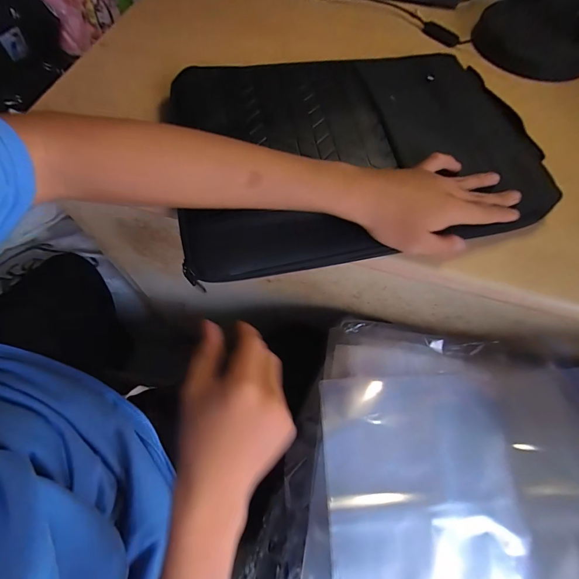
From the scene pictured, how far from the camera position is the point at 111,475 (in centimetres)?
32.1

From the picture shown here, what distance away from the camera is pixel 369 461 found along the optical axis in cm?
36.3

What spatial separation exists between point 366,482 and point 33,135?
421 mm

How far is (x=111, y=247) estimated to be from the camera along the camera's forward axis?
0.501 meters

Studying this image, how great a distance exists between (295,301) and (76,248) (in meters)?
0.503

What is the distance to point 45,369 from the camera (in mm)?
389

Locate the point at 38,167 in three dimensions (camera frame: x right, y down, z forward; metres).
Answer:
(-0.169, -0.082, 0.219)

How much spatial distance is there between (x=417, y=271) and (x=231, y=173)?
19.2 centimetres

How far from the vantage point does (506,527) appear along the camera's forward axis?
0.336m

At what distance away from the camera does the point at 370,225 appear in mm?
285

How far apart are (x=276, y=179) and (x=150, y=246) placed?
11.09 inches

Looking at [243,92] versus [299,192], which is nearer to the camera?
[299,192]

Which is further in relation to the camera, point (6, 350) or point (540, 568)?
point (6, 350)

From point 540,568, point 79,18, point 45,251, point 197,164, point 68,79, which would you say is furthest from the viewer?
point 79,18

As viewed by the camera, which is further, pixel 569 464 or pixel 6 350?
pixel 6 350

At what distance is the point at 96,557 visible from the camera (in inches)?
9.39

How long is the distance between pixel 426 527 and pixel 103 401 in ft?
1.228

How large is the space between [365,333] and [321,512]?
21.6cm

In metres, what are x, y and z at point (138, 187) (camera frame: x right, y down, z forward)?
(-0.112, -0.076, 0.242)

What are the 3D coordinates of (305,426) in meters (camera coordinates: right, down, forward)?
(0.019, 0.164, 0.390)

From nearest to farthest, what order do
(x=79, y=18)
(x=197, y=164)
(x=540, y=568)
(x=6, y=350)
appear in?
(x=197, y=164) → (x=540, y=568) → (x=6, y=350) → (x=79, y=18)

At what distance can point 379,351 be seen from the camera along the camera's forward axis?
1.410ft

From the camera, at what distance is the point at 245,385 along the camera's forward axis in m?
0.227
